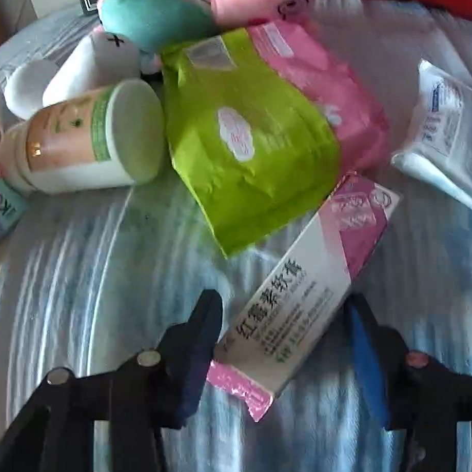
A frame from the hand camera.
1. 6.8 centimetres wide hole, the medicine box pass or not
Yes
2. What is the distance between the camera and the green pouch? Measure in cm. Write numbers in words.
Thirteen centimetres
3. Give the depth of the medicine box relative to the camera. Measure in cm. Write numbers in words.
Eleven centimetres
